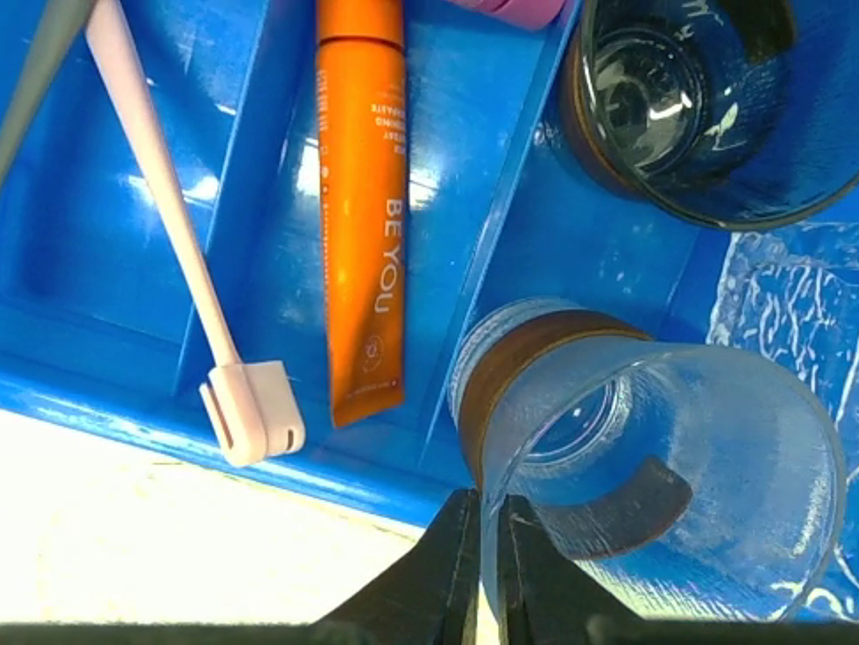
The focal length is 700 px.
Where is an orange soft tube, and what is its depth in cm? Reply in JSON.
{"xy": [364, 211], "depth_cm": 23.6}
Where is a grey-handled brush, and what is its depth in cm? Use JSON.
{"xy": [9, 149], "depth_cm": 21.6}
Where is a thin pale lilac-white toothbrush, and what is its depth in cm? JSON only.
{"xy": [167, 189], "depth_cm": 20.9}
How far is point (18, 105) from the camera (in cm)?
21.5
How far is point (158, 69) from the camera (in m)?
0.243
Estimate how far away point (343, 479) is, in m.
0.210
